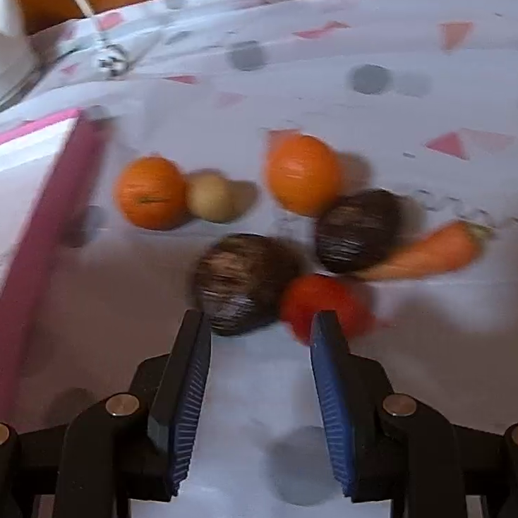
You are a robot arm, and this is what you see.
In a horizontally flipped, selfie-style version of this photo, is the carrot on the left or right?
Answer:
Left
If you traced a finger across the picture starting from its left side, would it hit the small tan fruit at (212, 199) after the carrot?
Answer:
No
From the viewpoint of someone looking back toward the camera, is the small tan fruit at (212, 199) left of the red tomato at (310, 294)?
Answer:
No
